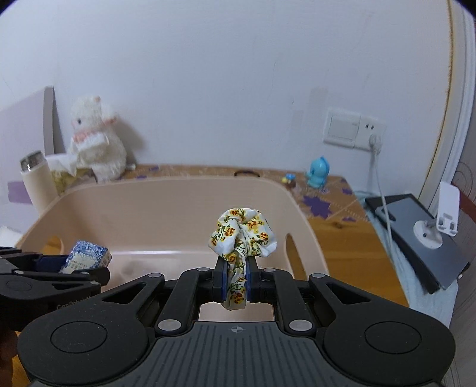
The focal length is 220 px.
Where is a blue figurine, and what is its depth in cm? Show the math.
Location: (319, 171)
Endpoints: (311, 187), (325, 158)
Span in the image = sqrt((325 - 311)**2 + (187 - 158)**2) = 32 px
Actual span ~ 7.3 cm
Depth = focal length * actual span / span in the image = 220 * 7.3 / 32 = 50.2 cm
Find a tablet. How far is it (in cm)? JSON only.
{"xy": [413, 239], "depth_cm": 39.7}
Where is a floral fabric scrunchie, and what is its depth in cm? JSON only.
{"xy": [242, 235], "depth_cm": 13.5}
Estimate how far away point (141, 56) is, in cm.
40.1
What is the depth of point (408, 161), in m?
0.503
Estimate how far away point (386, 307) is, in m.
0.058
